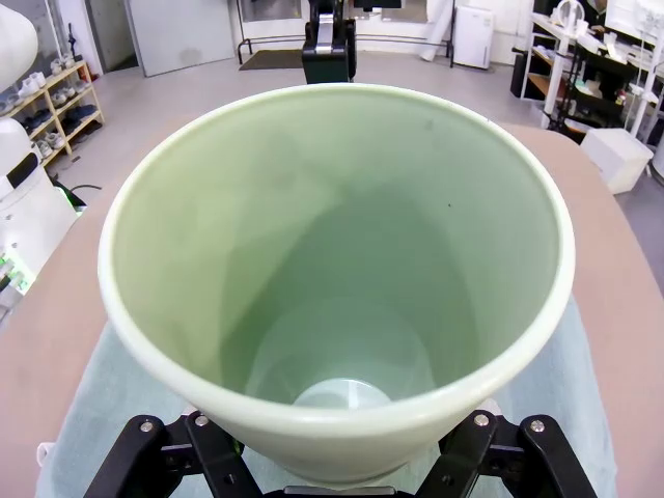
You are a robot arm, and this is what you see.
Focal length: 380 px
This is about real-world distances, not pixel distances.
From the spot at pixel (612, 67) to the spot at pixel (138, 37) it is 4.1 metres.
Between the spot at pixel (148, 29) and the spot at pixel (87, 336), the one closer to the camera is the spot at pixel (87, 336).
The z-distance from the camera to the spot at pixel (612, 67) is 1.6 metres.
